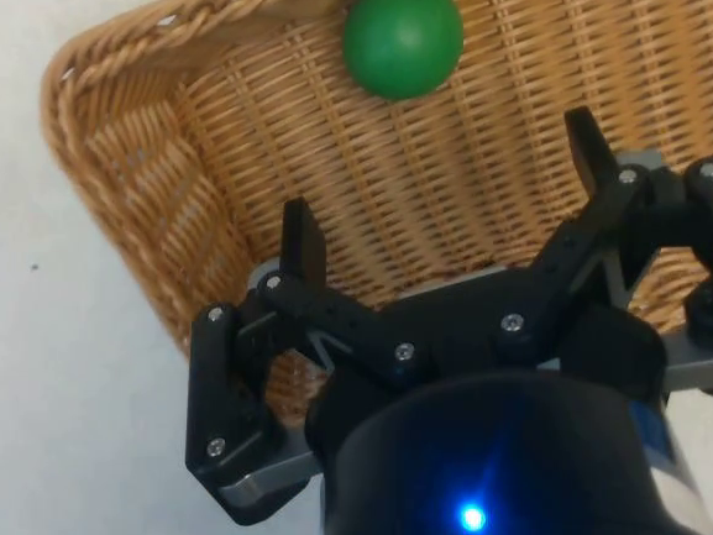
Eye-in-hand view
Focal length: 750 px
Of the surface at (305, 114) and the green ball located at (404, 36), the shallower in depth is the green ball located at (404, 36).
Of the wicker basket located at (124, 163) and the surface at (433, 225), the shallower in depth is the wicker basket located at (124, 163).
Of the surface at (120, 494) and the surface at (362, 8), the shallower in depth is the surface at (362, 8).
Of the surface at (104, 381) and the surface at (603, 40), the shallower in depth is the surface at (603, 40).
